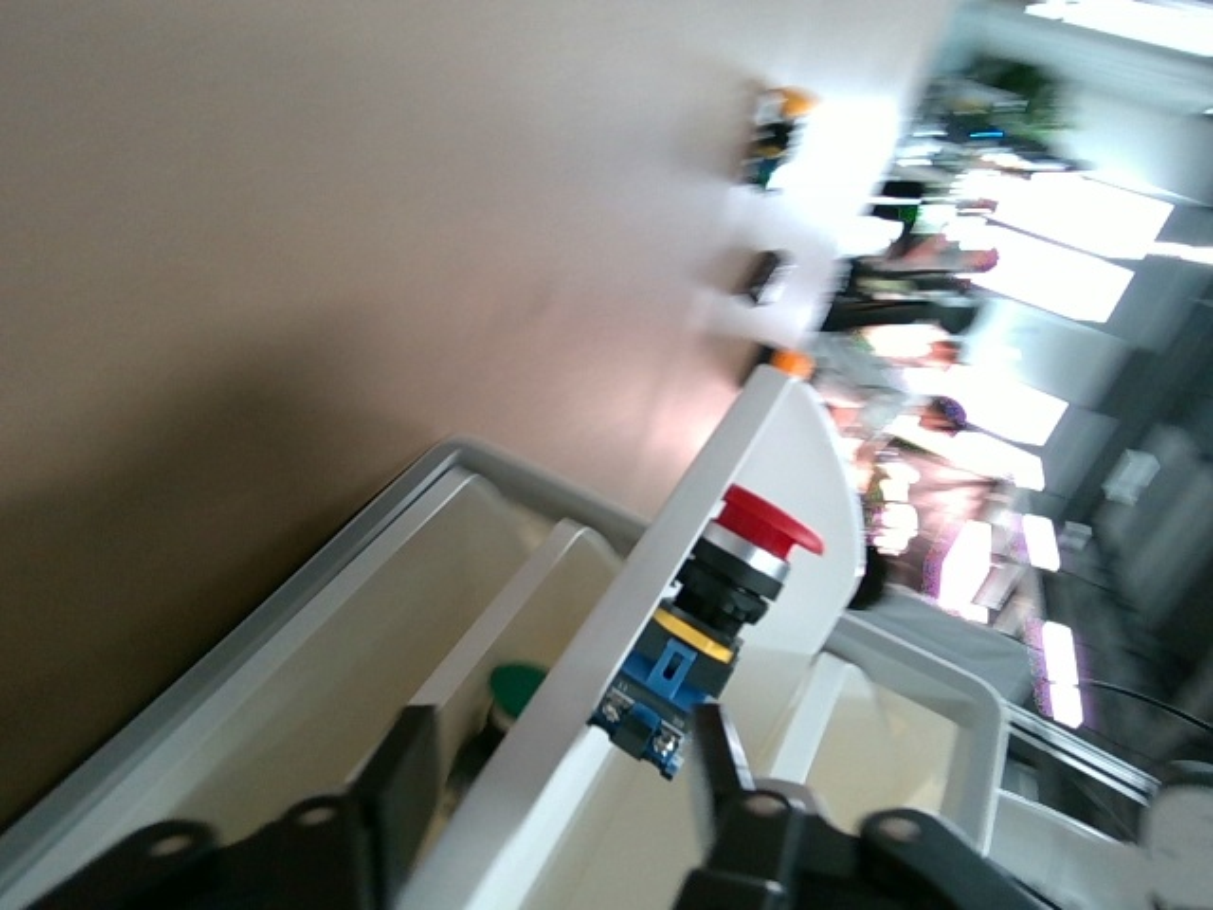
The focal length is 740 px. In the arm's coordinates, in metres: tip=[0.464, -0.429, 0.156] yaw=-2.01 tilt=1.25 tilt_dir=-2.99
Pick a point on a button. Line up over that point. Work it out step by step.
Button: pixel (730, 590)
Where the gripper would land: (83, 444)
Error right in the picture ≈ 0.057 m
Error up in the picture ≈ -0.014 m
Picture right, in the arm's axes = (cos(yaw), sin(yaw)) = (cos(-2.01), sin(-2.01)) = (-0.425, -0.905)
Picture up, in the arm's axes = (-sin(yaw), cos(yaw)) = (0.905, -0.425)
Move = error right × picture right + error up × picture up = 0.057 × (-0.425, -0.905) + (-0.014) × (0.905, -0.425) = (-0.037, -0.046) m
New position = tip + move = (0.464, -0.429) + (-0.037, -0.046) = (0.427, -0.475) m
Length of the move = √((-0.037)² + (-0.046)²) = 0.059 m
Already lined up (within 0.02 m)? 0.059 ≥ 0.02, so no
